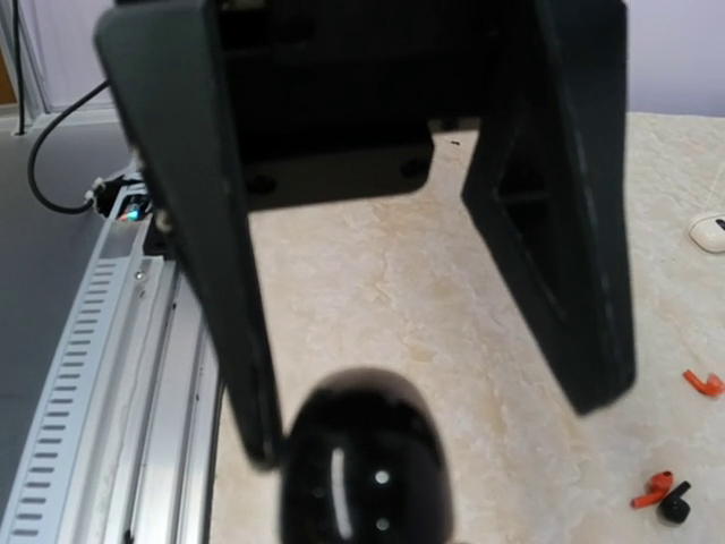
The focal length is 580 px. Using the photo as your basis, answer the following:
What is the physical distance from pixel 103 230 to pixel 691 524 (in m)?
0.527

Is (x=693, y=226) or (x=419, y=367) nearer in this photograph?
(x=419, y=367)

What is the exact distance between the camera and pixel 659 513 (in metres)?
0.320

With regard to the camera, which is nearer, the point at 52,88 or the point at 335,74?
the point at 335,74

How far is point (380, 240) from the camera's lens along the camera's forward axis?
50.9 cm

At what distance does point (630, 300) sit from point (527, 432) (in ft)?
0.990

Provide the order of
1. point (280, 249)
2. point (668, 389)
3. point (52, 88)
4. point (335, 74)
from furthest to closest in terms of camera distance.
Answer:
point (52, 88)
point (280, 249)
point (668, 389)
point (335, 74)

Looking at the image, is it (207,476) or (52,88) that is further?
(52,88)

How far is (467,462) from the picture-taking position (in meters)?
0.351

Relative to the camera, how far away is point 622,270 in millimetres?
91

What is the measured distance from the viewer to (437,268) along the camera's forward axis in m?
0.483

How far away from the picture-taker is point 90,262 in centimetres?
48.3

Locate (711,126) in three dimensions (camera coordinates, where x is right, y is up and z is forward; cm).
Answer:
(48.5, 19.9, 70.3)

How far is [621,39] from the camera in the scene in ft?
0.325

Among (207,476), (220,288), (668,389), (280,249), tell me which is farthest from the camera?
(280,249)

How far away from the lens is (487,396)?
389mm

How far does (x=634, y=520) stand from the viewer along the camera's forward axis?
31.8cm

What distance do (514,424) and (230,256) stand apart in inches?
12.98

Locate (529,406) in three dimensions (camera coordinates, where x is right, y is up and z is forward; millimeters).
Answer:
(118, -92, 382)

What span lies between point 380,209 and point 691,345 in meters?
0.298

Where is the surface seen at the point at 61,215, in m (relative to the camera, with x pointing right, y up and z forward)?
(-0.292, 0.056, 0.534)

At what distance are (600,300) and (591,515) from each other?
0.292 meters
